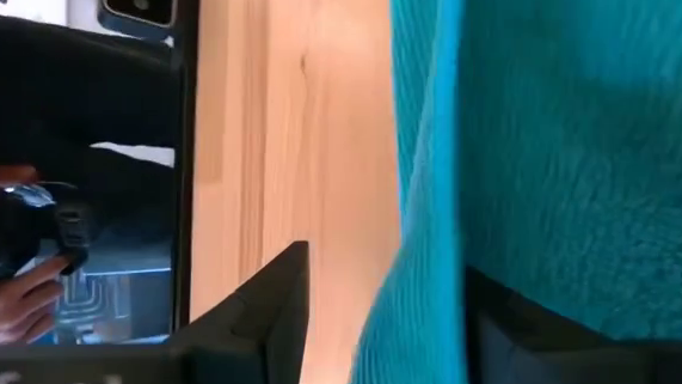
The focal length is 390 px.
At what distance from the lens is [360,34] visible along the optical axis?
0.150 meters

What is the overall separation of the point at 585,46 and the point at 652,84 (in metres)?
0.016

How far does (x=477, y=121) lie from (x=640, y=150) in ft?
0.117

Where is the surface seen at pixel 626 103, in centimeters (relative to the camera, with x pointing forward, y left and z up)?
(8.3, -6.0, 1.9)

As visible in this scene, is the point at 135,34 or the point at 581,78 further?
the point at 135,34

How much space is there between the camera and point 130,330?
3.030ft

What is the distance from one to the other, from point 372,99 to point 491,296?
0.293 ft

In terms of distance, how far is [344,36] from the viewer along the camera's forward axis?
15.6 cm

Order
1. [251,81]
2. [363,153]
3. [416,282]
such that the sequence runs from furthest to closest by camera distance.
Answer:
[251,81] → [363,153] → [416,282]

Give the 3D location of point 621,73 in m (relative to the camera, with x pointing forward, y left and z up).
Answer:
(0.084, -0.060, 0.025)

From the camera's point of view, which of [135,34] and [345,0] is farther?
[135,34]

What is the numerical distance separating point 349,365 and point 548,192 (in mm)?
97

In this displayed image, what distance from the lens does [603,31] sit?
86 mm

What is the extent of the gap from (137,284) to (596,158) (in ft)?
3.376

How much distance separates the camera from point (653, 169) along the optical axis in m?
0.080

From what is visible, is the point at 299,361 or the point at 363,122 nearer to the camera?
the point at 299,361

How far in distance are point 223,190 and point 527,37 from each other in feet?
0.598

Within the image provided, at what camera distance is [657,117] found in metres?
0.080

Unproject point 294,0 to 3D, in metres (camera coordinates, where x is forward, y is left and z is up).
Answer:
(0.184, 0.022, 0.091)

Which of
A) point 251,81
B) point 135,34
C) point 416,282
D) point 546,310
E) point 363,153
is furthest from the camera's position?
point 135,34

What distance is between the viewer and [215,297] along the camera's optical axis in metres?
0.235

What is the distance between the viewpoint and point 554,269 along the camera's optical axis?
0.091 m

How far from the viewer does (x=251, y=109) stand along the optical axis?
0.691 feet
